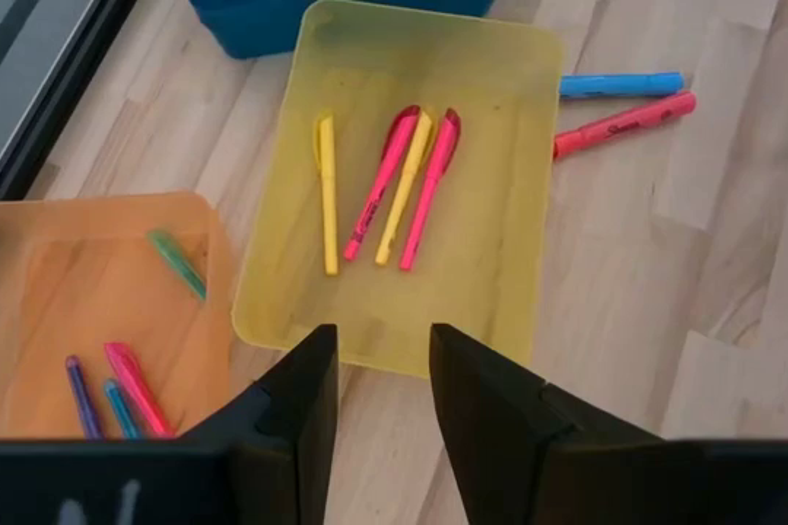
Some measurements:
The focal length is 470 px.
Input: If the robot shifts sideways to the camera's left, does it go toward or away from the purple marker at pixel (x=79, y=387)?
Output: toward
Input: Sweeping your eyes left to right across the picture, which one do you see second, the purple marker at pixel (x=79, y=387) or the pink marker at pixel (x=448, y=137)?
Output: the pink marker
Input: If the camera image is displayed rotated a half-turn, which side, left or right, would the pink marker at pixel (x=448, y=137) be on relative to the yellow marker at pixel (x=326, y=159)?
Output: left
